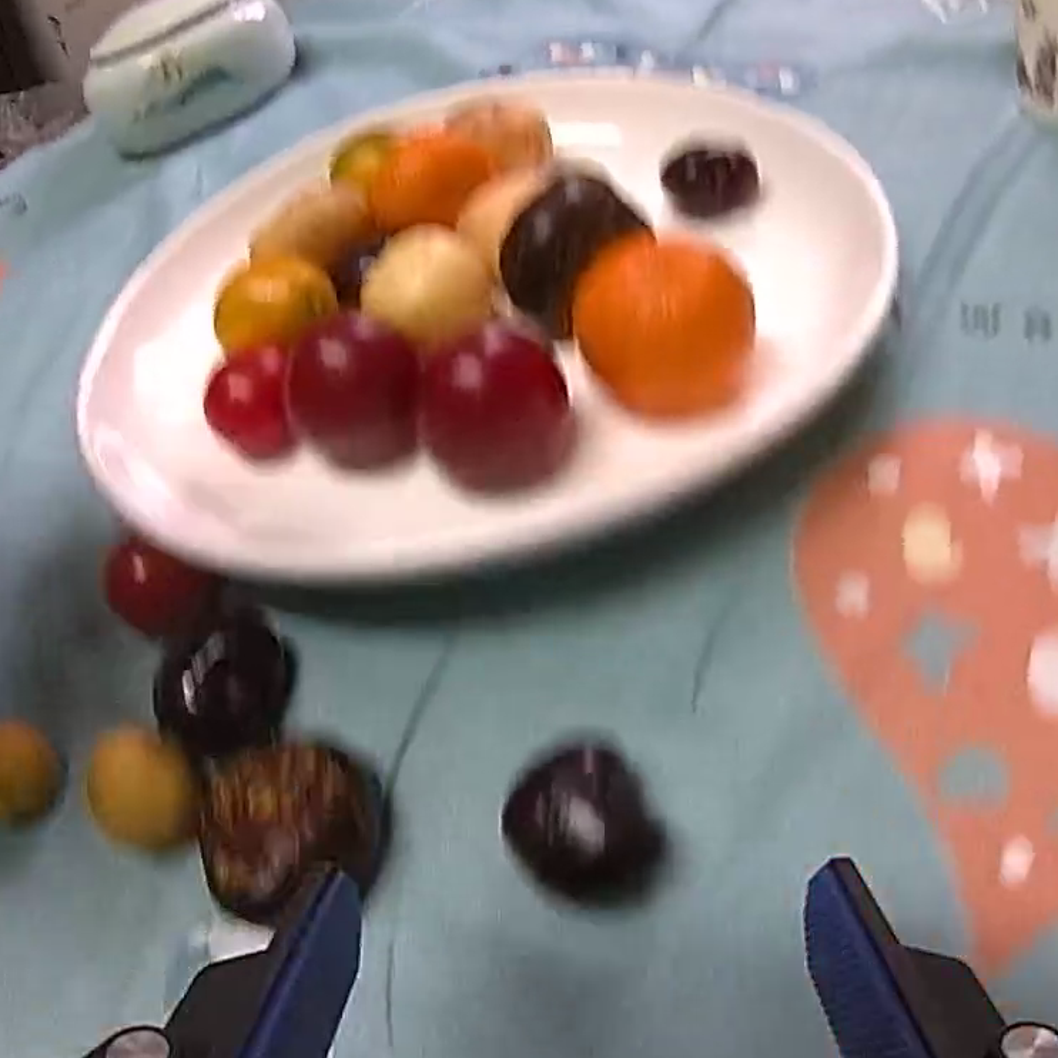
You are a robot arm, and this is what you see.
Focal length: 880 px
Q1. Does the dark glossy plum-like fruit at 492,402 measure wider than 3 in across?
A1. Nope.

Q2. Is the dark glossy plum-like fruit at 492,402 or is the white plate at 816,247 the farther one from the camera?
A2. The white plate.

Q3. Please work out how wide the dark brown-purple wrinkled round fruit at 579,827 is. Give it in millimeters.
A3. 26 mm.

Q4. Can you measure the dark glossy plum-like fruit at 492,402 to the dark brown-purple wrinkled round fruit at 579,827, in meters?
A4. 0.097 m.

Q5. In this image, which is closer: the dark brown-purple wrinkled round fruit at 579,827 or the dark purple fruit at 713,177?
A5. The dark brown-purple wrinkled round fruit.

